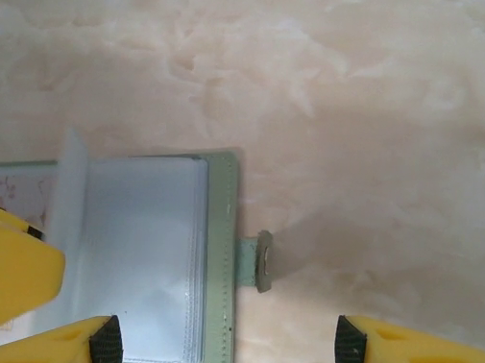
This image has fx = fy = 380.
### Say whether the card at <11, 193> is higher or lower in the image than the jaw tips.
higher

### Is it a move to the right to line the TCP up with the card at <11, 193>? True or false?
false

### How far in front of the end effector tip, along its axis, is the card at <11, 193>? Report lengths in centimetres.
11.8 centimetres

